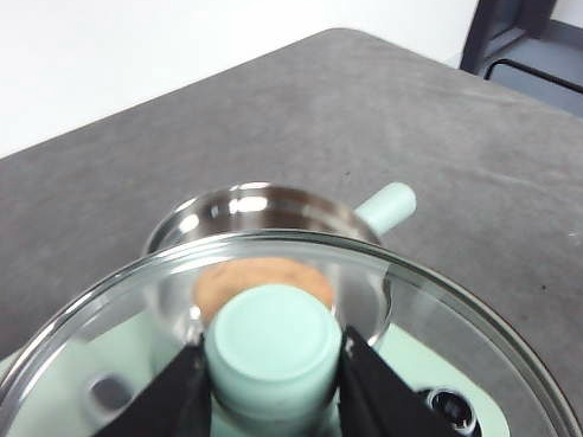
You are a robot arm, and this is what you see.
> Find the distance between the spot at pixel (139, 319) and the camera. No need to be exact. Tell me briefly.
Measured from the camera, the spot at pixel (139, 319) is 0.19m away.
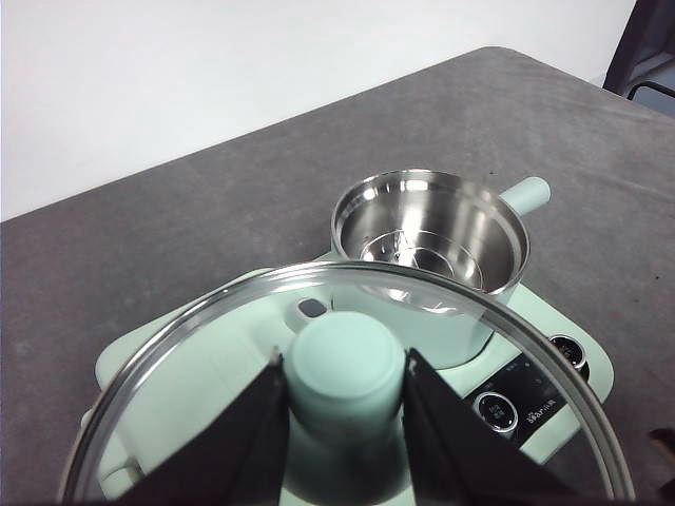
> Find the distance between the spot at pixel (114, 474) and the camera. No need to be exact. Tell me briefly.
Measured from the camera, the spot at pixel (114, 474) is 0.31m away.
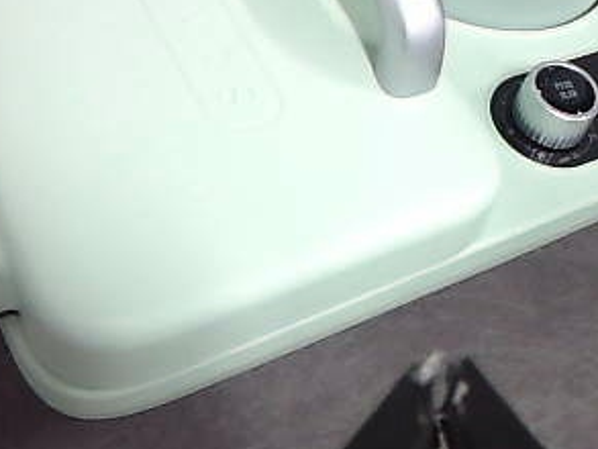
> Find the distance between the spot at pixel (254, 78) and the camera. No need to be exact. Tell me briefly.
Measured from the camera, the spot at pixel (254, 78) is 0.33m away.
